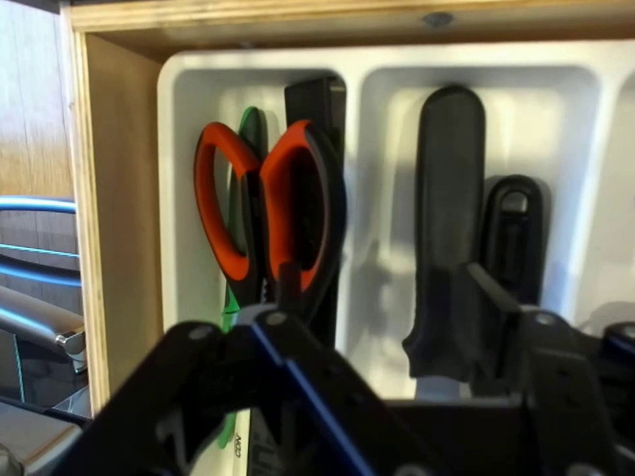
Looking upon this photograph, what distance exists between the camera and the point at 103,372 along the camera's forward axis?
0.237 metres

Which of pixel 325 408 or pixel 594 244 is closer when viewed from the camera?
pixel 325 408

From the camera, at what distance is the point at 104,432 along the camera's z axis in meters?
0.084

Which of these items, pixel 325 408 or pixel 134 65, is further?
pixel 134 65

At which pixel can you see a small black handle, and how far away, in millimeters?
[515,231], 211 millimeters

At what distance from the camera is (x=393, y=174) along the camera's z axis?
235 mm

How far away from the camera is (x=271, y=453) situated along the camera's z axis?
11.31 inches

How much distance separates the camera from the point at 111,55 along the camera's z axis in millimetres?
212

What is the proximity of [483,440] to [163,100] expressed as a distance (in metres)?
0.215

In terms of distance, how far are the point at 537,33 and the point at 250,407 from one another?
16.7 cm

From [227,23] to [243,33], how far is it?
13mm

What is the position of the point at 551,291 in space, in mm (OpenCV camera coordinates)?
(95, 22, 205)

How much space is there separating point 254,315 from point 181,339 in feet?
0.070

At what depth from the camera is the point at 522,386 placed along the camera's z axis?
106mm

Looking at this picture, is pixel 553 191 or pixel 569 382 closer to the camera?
pixel 569 382

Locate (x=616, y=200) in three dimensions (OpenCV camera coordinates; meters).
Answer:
(0.121, -0.015, 0.206)

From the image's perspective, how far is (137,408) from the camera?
9.0 centimetres

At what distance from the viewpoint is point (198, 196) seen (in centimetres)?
26.1
